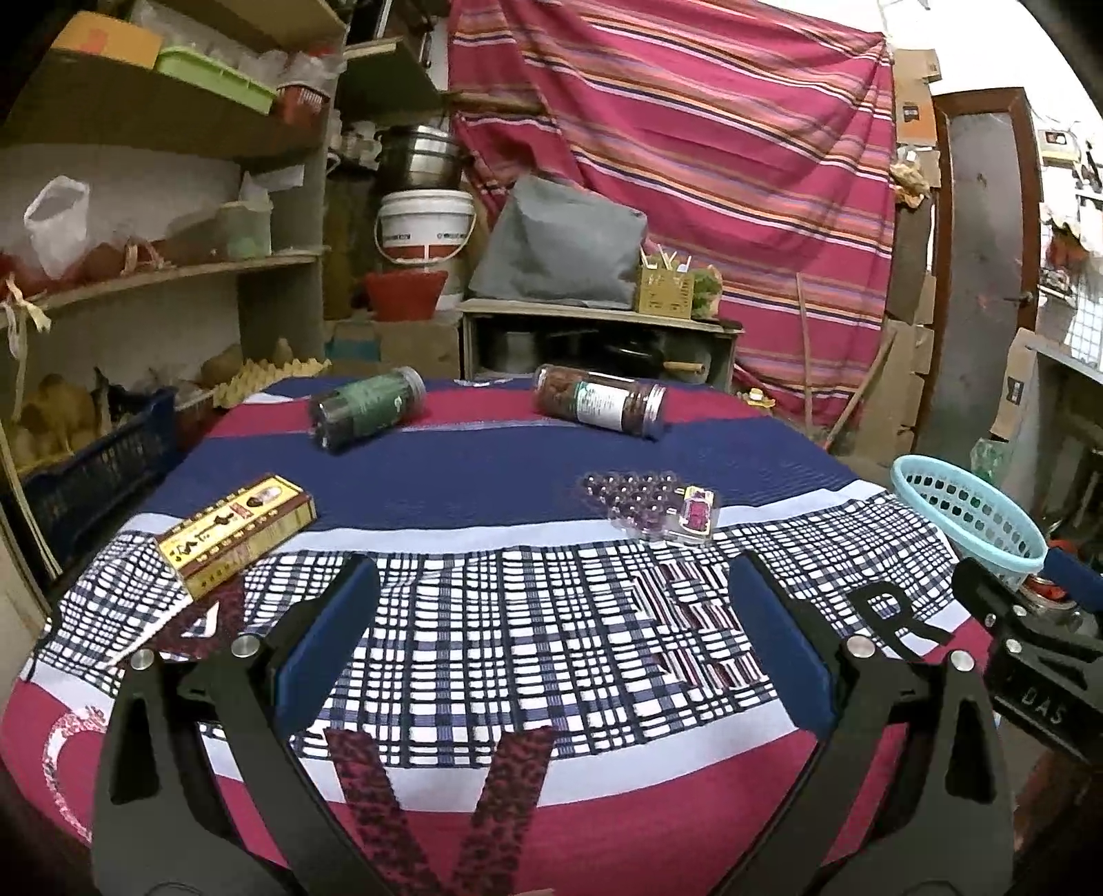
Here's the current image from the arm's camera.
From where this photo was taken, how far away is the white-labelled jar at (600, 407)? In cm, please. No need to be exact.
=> Roughly 45 cm.
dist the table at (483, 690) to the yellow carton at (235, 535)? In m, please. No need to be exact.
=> Around 0.19 m.
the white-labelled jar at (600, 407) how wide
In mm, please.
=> 58 mm
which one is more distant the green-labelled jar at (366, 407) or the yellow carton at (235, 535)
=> It's the green-labelled jar.
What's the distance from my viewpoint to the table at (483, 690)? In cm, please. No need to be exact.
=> 17 cm, roughly.
